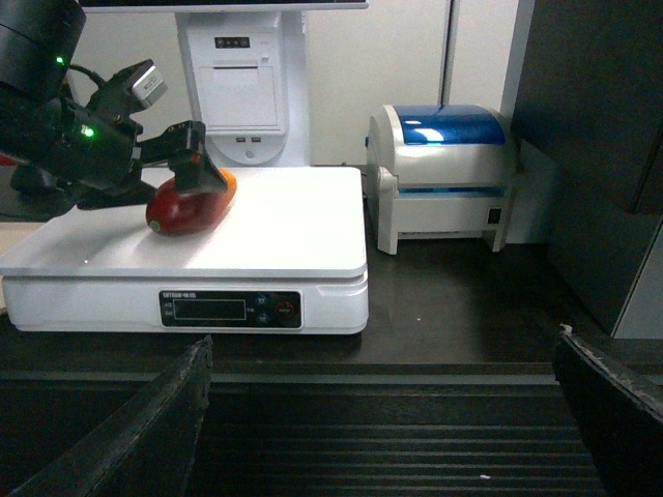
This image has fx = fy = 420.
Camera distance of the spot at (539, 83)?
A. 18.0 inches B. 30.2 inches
A
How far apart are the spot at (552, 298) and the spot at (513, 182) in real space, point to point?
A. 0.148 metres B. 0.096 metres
A
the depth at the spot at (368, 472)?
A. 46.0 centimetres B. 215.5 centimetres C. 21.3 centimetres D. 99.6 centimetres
A
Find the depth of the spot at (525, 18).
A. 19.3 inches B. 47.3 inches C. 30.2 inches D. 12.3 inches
A
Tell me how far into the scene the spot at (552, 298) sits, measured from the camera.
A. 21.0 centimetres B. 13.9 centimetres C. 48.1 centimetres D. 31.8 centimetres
C
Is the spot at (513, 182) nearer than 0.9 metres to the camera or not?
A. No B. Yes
B
